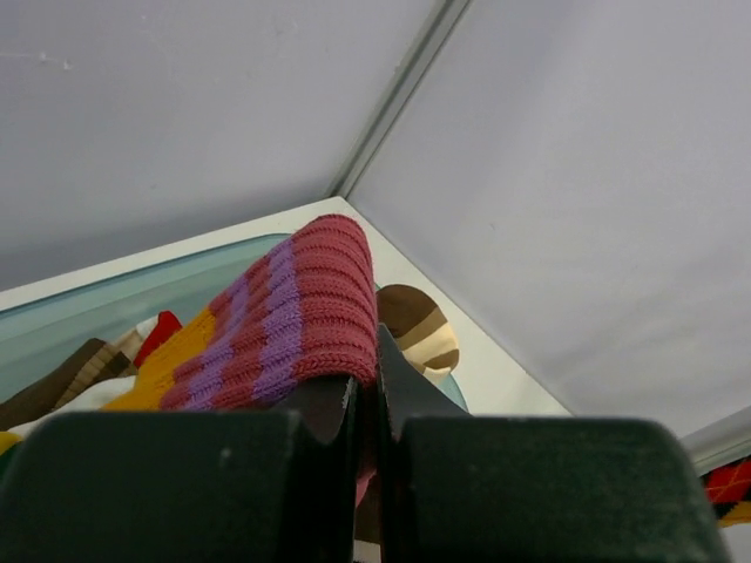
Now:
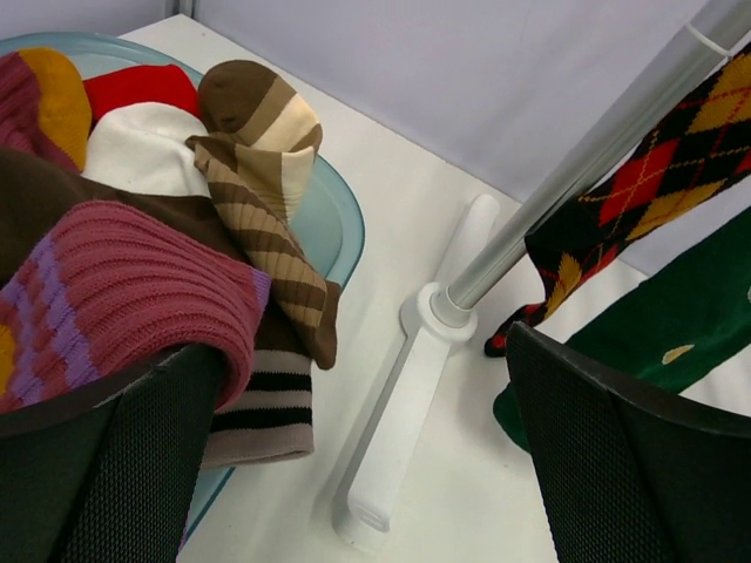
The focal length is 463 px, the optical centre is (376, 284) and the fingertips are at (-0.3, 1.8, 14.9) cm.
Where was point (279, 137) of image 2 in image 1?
[423, 350]
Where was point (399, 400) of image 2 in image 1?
out of view
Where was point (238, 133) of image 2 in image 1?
[396, 340]
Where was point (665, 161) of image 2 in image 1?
out of view
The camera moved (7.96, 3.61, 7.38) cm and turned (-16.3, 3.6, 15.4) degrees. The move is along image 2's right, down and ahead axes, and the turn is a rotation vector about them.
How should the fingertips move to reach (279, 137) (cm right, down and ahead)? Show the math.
Same point in image 1: (423, 350)
Lens distortion: small
Corrected for the turn = (423, 350) rotated by (16.3, -3.6, -15.4) degrees = (392, 208)
Shift in x = 392 - 279 = 113 px
Pixels from centre = 392 - 376 = 16 px
Depth = (focal length * move right - pixels from centre * move ahead) / shift = (463 * 7.96 - 16 * 7.38) / 113 = (3685.48 - 118.08) / 113 = 3567.4 / 113 = 31.6 cm
Right of the camera = (x - centre x) * depth / focal length = (279 - 376) * 31.6 / 463 = -6.6 cm
Down from the camera = (y - centre y) * depth / focal length = (137 - 284) * 31.6 / 463 = -10.0 cm
From the fingertips = (right, down, depth) - fingertips = (-6.6, -10.0, 31.6) - (-0.3, 1.8, 14.9) = (-6.3, -11.8, 16.7) cm
Between the fingers? no
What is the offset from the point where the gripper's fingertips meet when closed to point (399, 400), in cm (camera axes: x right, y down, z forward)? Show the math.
Same point in image 1: out of view, so can't triangulate
Depth by eye: about 30.4 cm
Right of the camera = (x - centre x) * depth / focal length = (399 - 376) * 30.4 / 463 = 1.5 cm
Down from the camera = (y - centre y) * depth / focal length = (400 - 284) * 30.4 / 463 = 7.6 cm
From the fingertips = (right, down, depth) - fingertips = (1.5, 7.6, 30.4) - (-0.3, 1.8, 14.9) = (1.8, 5.8, 15.5) cm
Between the fingers? no
